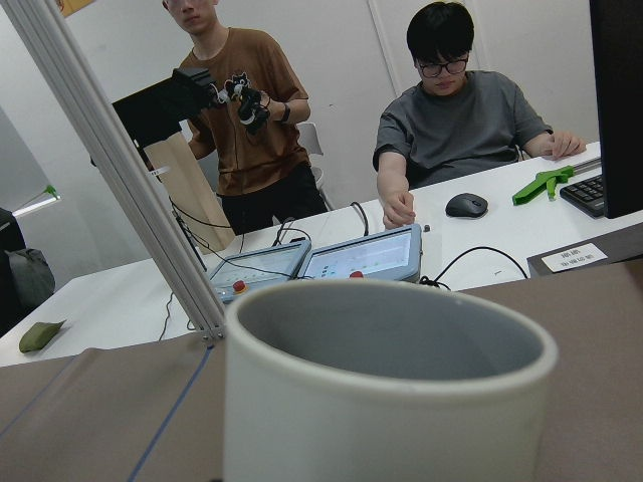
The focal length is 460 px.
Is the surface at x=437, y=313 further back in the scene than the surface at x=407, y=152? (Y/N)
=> N
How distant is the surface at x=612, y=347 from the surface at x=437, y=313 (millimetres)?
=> 463 millimetres
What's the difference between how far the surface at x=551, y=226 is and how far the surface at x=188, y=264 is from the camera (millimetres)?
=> 167 millimetres
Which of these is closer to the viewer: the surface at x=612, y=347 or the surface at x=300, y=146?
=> the surface at x=612, y=347
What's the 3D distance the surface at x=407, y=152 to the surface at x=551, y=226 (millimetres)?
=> 657 millimetres
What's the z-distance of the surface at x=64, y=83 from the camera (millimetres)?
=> 647 millimetres
